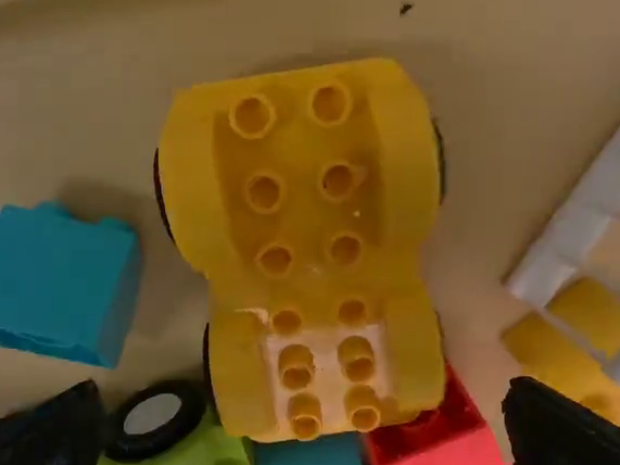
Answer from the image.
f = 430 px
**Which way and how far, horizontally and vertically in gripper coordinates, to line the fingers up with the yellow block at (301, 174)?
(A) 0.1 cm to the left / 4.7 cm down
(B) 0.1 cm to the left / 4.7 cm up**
B

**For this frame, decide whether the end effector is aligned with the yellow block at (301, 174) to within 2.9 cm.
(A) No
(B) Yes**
A

